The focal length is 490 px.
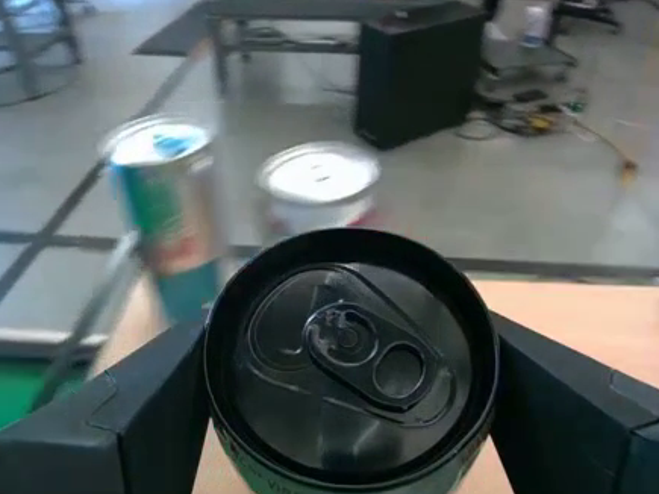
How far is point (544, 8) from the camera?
3.465 metres

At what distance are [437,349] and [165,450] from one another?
51 millimetres

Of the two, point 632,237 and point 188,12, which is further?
point 188,12

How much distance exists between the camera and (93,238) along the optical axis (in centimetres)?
189.7

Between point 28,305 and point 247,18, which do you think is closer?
point 28,305

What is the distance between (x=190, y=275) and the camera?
27.5 centimetres

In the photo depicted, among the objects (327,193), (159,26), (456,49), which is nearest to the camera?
(327,193)

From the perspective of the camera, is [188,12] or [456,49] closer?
[456,49]

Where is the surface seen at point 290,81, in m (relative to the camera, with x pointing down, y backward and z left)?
(-1.021, -3.032, 0.246)

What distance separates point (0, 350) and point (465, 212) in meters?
1.968

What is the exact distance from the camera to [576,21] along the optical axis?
13.939 ft

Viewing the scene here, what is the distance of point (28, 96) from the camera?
9.360 feet

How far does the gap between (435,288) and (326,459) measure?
1.60 inches

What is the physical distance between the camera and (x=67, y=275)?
68.51 inches

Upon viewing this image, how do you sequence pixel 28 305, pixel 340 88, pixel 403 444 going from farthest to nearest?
pixel 340 88, pixel 28 305, pixel 403 444

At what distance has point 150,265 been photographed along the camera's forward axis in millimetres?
271

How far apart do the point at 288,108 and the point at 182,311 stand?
2.616 meters

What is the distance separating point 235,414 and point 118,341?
10.48 inches

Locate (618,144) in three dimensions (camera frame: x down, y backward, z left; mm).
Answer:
(-549, -2700, -1551)

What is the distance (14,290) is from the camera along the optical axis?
1.670 metres

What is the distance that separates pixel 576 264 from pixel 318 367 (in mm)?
2080

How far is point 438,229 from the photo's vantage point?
210.2 centimetres

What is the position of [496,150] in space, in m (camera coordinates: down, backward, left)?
(-0.503, -2.617, -0.869)
